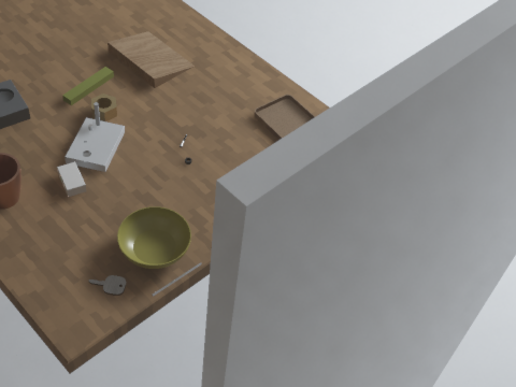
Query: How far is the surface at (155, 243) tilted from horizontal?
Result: 0 degrees
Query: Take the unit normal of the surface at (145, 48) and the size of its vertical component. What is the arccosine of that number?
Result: 13 degrees
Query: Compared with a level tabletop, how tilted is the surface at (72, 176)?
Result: 0 degrees
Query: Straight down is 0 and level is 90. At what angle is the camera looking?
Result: 41 degrees
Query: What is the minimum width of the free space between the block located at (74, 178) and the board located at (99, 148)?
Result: 6 mm
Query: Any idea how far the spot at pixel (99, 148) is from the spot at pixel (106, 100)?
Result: 105 mm
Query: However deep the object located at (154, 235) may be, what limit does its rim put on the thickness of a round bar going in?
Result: 95 mm
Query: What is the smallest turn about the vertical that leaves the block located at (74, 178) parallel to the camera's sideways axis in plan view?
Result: 63 degrees
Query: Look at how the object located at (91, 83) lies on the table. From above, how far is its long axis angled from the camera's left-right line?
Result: 53 degrees
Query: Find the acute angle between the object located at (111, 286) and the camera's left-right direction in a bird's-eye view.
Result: 8 degrees
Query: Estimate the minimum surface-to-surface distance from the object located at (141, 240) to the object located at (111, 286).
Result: 23 mm
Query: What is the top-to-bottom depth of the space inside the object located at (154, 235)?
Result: 25 mm
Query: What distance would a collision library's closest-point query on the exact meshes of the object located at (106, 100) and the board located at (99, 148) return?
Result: 11 mm
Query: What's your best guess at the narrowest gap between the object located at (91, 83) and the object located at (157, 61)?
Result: 33 mm
